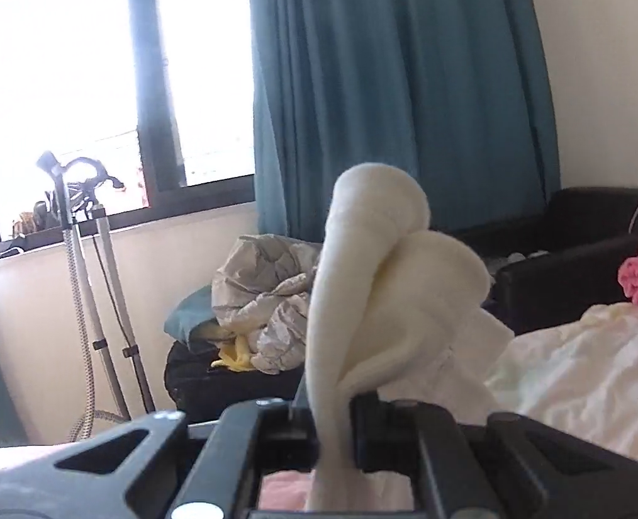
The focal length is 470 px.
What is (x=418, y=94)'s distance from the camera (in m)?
1.615

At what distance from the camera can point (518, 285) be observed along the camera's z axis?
1.034 metres

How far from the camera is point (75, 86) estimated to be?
5.321ft

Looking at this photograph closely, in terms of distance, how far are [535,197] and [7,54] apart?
7.590 feet

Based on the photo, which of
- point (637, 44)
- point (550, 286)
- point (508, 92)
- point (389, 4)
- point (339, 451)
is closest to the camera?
point (339, 451)

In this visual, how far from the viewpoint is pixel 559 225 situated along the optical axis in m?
1.670

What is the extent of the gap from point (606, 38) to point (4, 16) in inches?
94.51

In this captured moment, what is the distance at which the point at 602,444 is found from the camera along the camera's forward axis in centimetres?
38.9

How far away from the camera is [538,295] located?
103.4 cm

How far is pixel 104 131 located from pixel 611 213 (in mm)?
1891

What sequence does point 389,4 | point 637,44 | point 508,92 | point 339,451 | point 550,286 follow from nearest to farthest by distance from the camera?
point 339,451
point 550,286
point 637,44
point 389,4
point 508,92

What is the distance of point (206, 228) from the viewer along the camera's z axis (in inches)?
64.32

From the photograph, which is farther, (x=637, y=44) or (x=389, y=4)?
(x=389, y=4)

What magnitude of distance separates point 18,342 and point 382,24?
1792 millimetres

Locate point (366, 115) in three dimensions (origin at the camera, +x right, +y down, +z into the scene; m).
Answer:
(0.165, -0.509, 1.605)

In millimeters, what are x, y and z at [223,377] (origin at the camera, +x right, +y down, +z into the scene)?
(-236, 286, 1109)

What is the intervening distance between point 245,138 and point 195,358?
881 millimetres

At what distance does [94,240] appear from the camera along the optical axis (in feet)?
4.996

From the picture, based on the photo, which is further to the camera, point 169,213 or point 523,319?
point 169,213

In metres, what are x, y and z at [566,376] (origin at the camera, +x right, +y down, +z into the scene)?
(0.305, 0.143, 0.511)

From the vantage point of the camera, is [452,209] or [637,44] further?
[452,209]

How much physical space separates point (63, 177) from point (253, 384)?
79.4cm

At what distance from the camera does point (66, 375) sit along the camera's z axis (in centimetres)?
155.4
